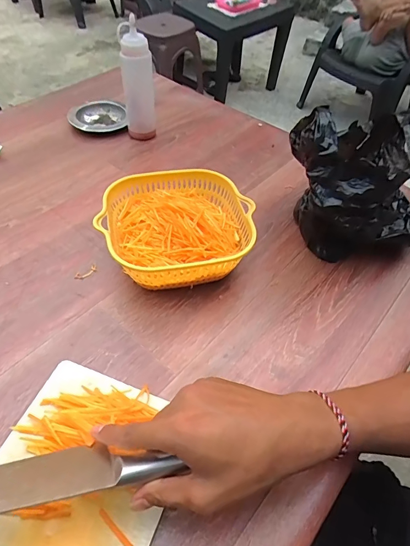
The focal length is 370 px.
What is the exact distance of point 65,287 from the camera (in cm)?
44.3

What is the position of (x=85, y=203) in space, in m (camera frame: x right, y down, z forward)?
(-0.176, -0.103, 0.544)

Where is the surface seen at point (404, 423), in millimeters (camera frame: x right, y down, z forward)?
(160, 121, 296)

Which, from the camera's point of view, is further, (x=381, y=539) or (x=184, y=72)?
(x=184, y=72)

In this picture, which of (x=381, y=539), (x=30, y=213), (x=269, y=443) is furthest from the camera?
(x=30, y=213)

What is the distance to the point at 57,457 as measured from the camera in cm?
27.2

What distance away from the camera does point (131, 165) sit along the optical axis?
0.62 m

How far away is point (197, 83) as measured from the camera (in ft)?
8.06

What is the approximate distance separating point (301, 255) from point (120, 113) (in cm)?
46.9

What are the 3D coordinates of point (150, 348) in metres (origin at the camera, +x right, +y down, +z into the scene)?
(-0.059, 0.080, 0.395)

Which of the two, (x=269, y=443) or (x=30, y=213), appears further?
(x=30, y=213)

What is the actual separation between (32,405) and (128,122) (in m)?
0.51

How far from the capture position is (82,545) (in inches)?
10.86

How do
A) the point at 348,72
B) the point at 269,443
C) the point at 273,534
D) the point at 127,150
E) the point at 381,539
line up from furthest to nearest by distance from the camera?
the point at 348,72 > the point at 127,150 > the point at 381,539 > the point at 273,534 > the point at 269,443

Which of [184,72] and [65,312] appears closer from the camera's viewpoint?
[65,312]

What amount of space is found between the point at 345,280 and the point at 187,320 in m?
0.21

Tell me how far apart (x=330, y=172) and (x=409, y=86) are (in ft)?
7.22

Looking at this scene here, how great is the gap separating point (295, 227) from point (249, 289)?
133 mm

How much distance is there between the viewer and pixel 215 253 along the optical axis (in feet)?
1.40

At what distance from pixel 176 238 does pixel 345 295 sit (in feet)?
0.72

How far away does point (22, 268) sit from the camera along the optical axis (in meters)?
0.46

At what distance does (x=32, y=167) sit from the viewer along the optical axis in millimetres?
605

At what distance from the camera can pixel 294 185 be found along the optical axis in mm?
596
